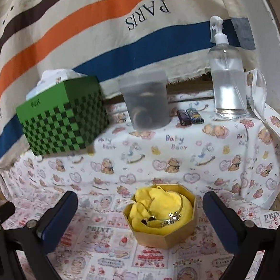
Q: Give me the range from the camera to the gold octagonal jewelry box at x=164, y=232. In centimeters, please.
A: about 18.1cm
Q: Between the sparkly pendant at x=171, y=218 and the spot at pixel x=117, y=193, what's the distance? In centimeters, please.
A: about 15.8cm
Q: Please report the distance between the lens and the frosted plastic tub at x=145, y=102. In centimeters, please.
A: about 25.6cm
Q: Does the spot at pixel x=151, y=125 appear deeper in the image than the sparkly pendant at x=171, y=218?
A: yes
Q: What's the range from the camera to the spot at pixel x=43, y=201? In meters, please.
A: about 0.342m
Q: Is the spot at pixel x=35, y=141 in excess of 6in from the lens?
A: yes
